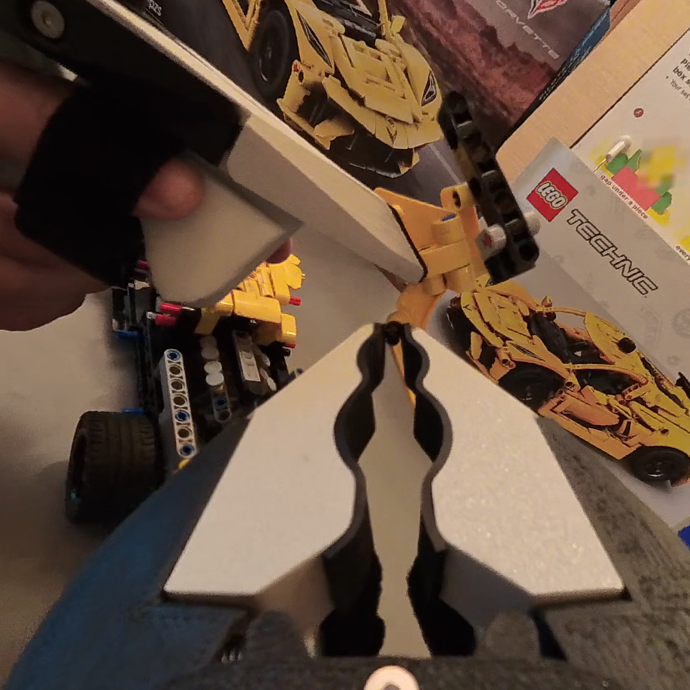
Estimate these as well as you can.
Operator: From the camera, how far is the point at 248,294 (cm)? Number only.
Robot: 23.5
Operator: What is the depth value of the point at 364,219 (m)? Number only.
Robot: 0.133
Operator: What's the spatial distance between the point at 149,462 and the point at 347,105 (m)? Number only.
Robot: 0.371
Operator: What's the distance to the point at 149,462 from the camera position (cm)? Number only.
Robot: 18.9
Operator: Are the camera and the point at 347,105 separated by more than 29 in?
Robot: no
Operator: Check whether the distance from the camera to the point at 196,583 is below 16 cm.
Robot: yes
